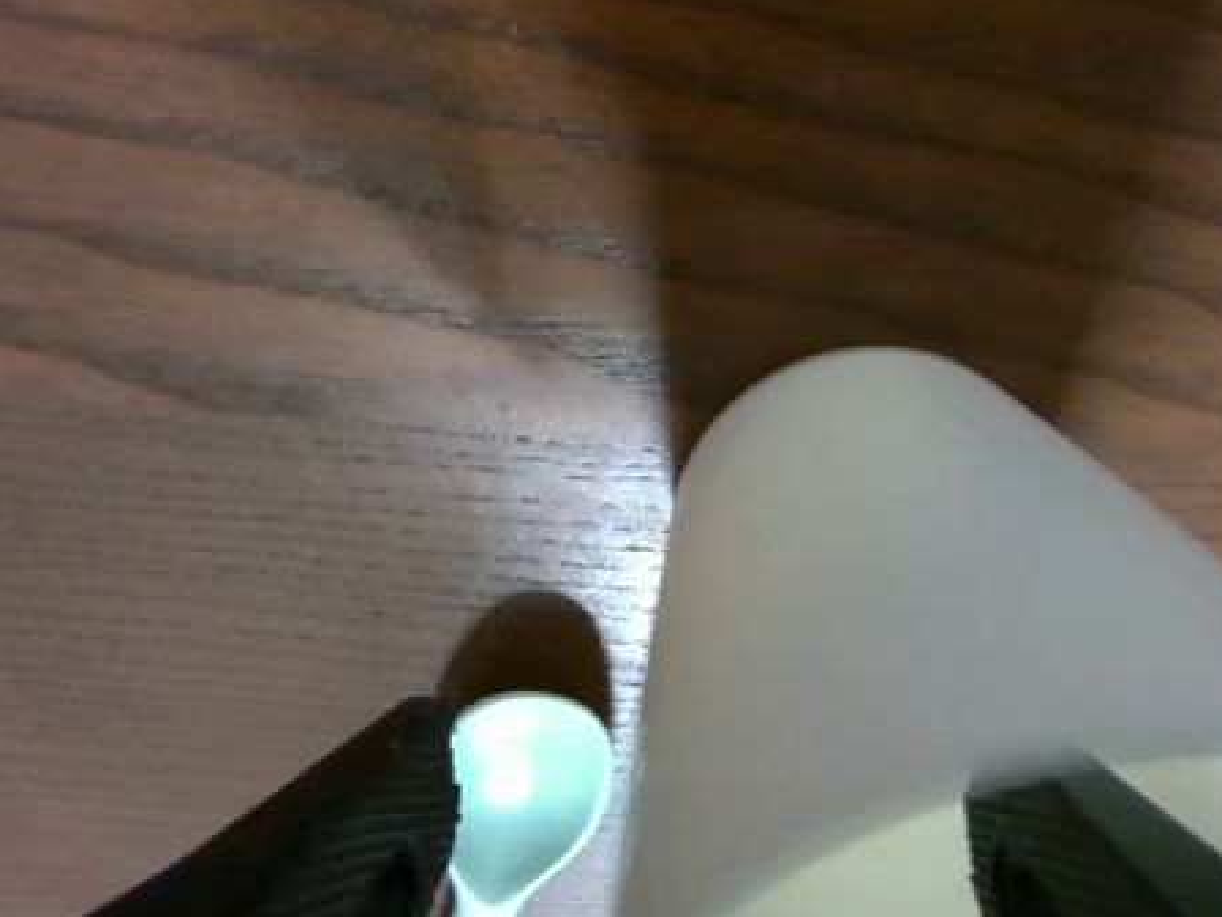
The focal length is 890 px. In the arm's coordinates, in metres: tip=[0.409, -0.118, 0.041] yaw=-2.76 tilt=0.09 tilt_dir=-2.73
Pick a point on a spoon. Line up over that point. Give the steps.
Spoon: at (532, 744)
Where the gripper would land: (664, 503)
Gap right in the picture ~ -0.022 m
Gap up in the picture ~ -0.040 m
Picture right, in the arm's axes = (cos(yaw), sin(yaw)) = (cos(-2.76), sin(-2.76)) = (-0.928, -0.372)
Picture up, in the arm's axes = (-sin(yaw), cos(yaw)) = (0.372, -0.928)
Move = gap right * picture right + gap up * picture up = -0.022 * (-0.928, -0.372) + (-0.040) * (0.372, -0.928) = (0.006, 0.045) m
Goal = tip + move = (0.409, -0.118) + (0.006, 0.045) = (0.415, -0.073) m
Distance to move = sqrt(0.006**2 + 0.045**2) = 0.045 m
Lined up before the move (within 0.02 m)? 0.045 >= 0.02, so no
